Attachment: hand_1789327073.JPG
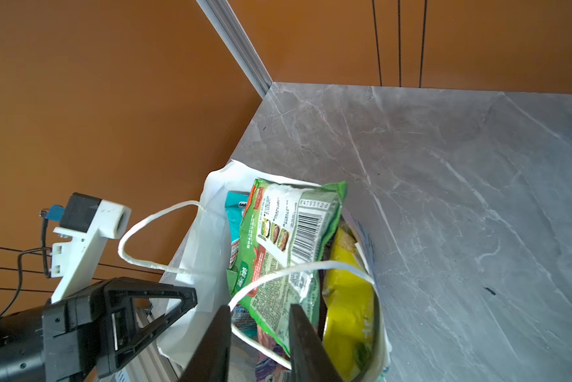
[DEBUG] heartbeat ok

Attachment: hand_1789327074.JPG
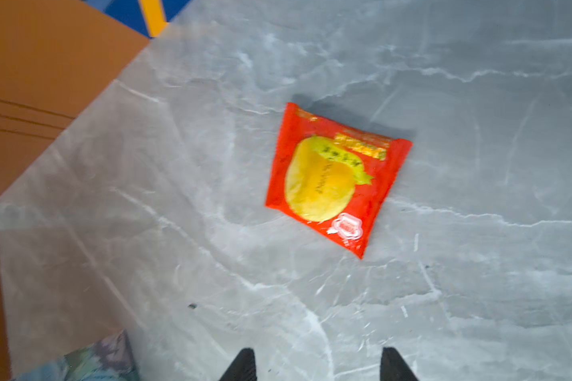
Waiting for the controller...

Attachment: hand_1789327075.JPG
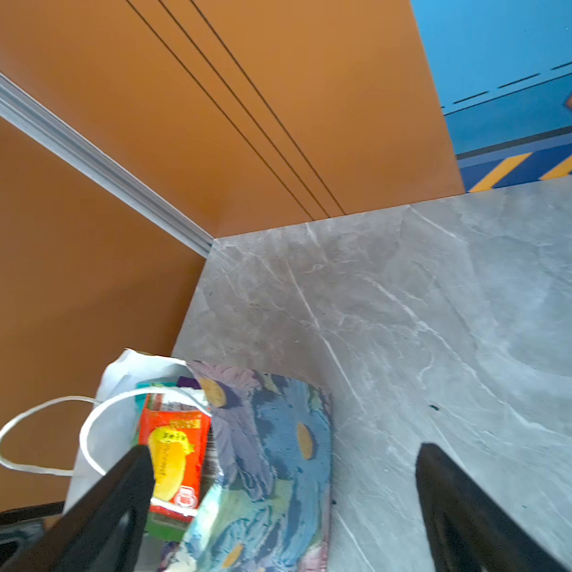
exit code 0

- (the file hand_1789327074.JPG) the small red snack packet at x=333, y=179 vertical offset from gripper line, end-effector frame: 1.7cm up.
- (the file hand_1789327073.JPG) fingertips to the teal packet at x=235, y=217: 18.2cm.
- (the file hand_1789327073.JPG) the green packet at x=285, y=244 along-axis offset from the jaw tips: 8.5cm.
